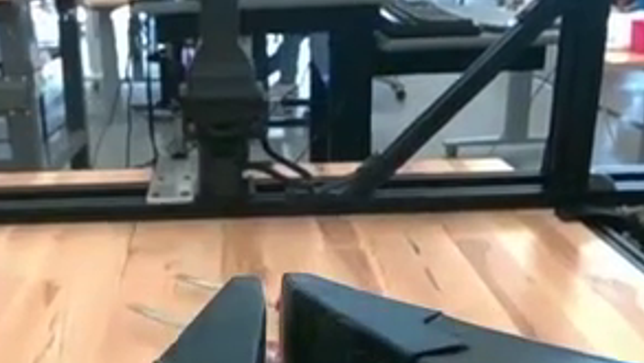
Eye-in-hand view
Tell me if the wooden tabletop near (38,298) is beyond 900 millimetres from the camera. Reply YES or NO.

NO

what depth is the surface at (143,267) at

643 millimetres

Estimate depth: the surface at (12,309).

558 millimetres

